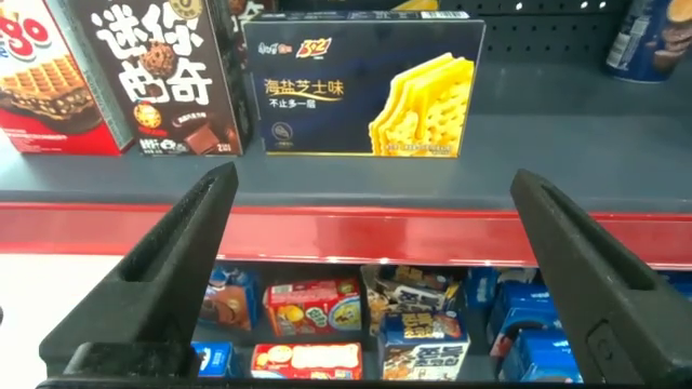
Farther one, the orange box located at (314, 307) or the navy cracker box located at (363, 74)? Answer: the orange box
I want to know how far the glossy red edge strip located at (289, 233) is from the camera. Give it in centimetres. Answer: 25.0 centimetres
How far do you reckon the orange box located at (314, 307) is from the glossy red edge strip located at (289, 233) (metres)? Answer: 0.352 metres
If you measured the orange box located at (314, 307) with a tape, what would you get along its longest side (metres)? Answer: 0.147 metres
